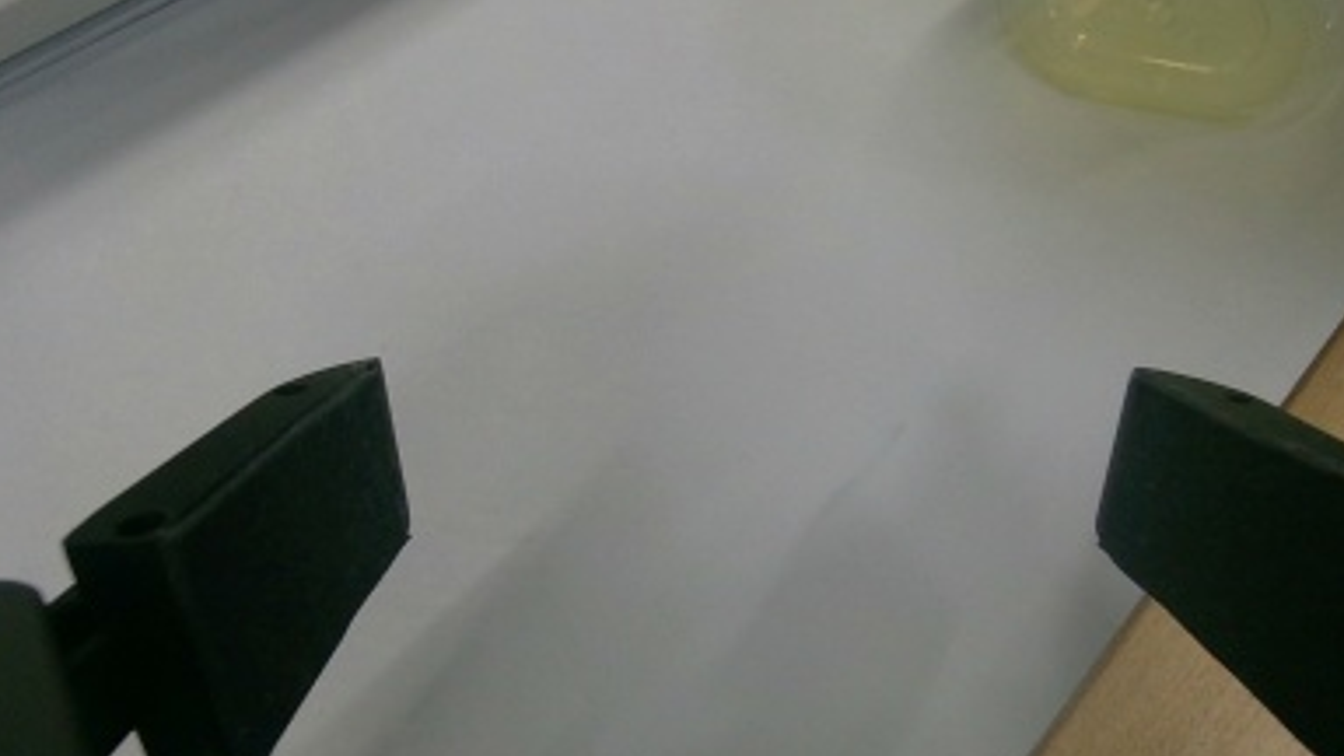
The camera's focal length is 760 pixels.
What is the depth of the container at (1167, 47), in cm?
17.7
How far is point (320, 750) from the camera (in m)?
0.111
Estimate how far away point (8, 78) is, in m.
0.174
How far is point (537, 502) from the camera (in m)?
0.129
